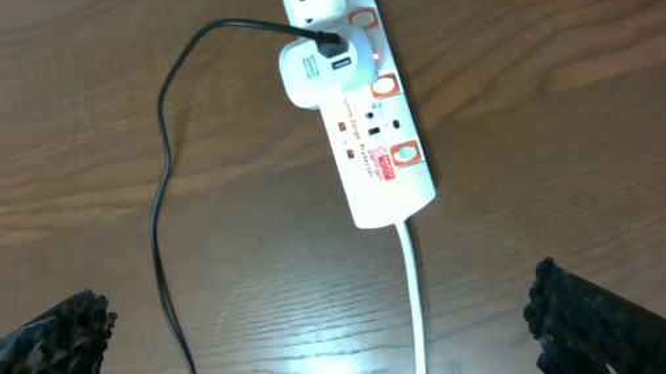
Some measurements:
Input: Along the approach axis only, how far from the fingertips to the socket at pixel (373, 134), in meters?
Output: 0.232 meters
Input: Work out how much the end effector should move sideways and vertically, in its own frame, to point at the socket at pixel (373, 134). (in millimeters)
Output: 54 millimeters to the right, 49 millimeters down
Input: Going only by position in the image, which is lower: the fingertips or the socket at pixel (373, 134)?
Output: the fingertips
